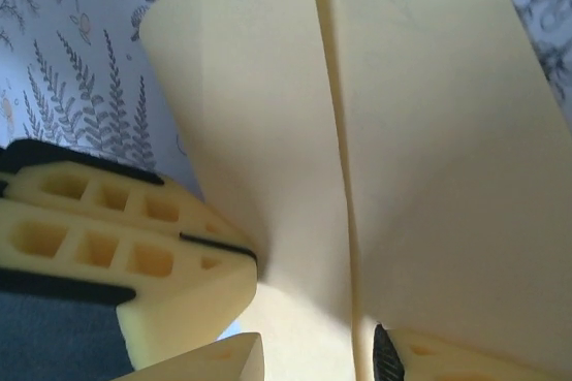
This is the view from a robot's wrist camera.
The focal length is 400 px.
vertical offset of the paper at (x=484, y=248) from the tool axis in the gripper's own frame?
Answer: 2.9 cm up
Is the paper at (x=484, y=248) right of the gripper or left of it?
Answer: right
Quick one: depth of the paper at (x=484, y=248)?
Answer: about 7.8 cm
